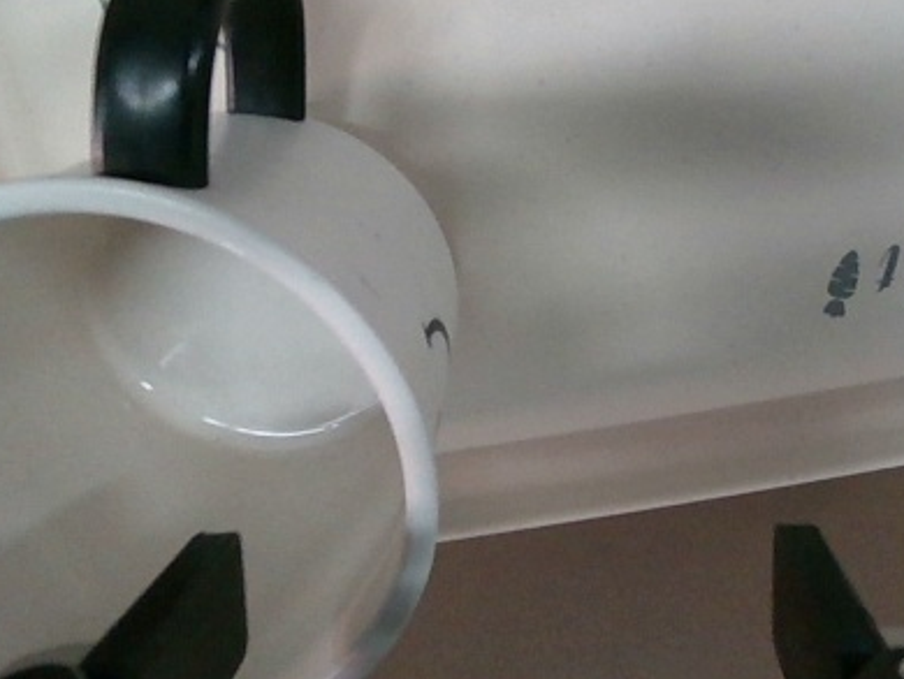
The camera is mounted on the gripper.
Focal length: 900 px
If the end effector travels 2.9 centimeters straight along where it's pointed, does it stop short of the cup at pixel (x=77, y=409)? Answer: No.
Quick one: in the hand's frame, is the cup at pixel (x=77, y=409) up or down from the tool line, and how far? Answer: 2.0 centimeters up.
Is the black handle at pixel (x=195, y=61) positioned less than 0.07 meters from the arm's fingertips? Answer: No.
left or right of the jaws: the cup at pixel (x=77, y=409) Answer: Left.
